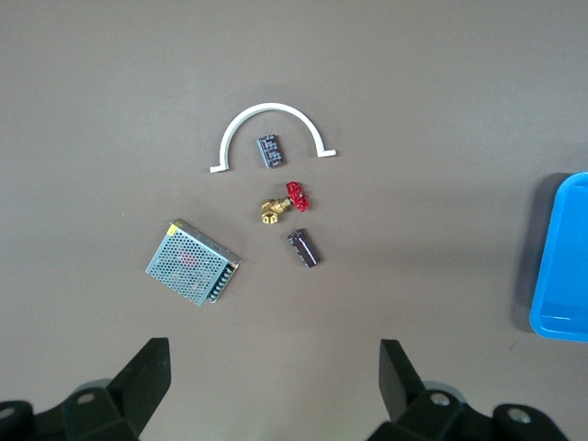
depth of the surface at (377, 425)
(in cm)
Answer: 65.0
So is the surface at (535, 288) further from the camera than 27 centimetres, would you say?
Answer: yes
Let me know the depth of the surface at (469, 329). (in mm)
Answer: 601
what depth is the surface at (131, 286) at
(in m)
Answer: 0.639
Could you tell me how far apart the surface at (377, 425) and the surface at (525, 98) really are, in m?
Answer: 0.603
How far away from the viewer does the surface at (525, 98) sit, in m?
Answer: 0.527
